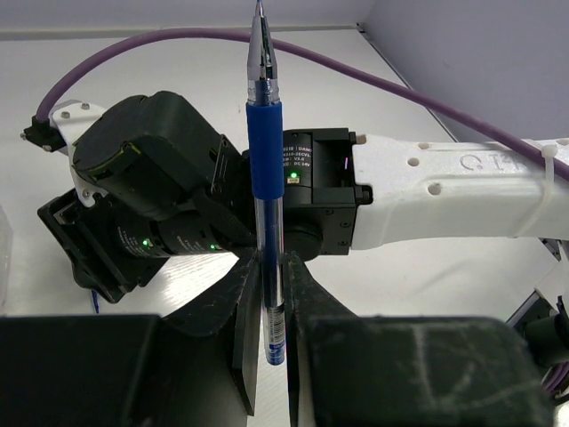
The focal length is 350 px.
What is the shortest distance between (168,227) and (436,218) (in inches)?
6.92

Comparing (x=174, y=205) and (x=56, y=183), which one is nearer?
(x=174, y=205)

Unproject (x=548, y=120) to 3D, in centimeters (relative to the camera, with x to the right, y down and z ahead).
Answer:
(50.7, -19.0, 66.6)

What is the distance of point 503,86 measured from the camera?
0.708 m

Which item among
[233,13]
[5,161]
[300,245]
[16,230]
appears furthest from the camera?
[233,13]

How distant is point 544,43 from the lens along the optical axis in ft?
2.083

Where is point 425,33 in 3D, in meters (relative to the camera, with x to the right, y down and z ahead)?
(0.321, -0.430, 0.800)

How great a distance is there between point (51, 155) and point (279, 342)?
410mm

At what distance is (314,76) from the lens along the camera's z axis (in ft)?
2.281

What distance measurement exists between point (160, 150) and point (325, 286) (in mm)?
331

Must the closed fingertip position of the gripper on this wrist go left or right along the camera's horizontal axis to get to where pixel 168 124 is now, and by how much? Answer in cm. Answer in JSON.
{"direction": "left", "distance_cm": 5.5}

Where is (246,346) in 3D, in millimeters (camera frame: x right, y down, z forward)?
(-11, 34, 92)

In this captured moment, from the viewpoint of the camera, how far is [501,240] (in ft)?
2.117

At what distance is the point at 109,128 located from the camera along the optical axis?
190 mm

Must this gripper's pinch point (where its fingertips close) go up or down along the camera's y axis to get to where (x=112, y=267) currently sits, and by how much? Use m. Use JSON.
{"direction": "down", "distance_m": 0.022}

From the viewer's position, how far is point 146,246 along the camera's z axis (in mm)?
258

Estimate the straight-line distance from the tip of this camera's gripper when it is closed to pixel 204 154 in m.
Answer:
0.087

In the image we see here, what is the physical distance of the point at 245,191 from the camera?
0.230 meters

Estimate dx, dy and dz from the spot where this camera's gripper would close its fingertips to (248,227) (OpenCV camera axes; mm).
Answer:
(-18, -11, 62)

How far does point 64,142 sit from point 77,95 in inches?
10.83

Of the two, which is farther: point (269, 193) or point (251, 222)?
point (251, 222)

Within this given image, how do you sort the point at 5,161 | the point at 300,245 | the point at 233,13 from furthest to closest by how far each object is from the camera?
the point at 233,13, the point at 5,161, the point at 300,245

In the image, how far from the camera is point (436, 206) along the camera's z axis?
0.683ft

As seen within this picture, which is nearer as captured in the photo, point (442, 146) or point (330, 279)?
point (442, 146)

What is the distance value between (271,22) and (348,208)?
2.289 ft

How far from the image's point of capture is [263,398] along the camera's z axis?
1.200 ft

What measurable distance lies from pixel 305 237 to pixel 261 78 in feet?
0.417
